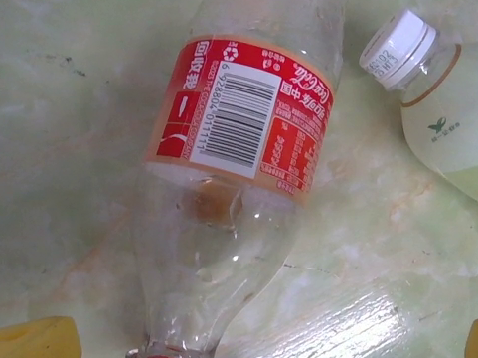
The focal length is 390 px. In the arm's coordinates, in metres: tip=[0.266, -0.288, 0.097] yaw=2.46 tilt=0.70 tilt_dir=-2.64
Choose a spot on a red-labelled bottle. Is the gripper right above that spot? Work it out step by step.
Red-labelled bottle: pixel (238, 122)
Going straight down, the gripper lands at: (238, 293)
Gap right in the picture ≈ -0.006 m
Gap up in the picture ≈ 0.053 m
Picture right, in the arm's axes = (cos(yaw), sin(yaw)) = (cos(2.46), sin(2.46)) = (-0.777, 0.630)
Picture up, in the arm's axes = (-sin(yaw), cos(yaw)) = (-0.630, -0.777)
Move = gap right · picture right + gap up · picture up = -0.006 · (-0.777, 0.630) + 0.053 · (-0.630, -0.777) = (-0.029, -0.045) m
Goal = tip + move = (0.266, -0.288) + (-0.029, -0.045) = (0.237, -0.333) m
Distance to move = √((-0.029)² + (-0.045)²) = 0.054 m
Lined up (within 0.02 m)? 0.054 ≥ 0.02, so no
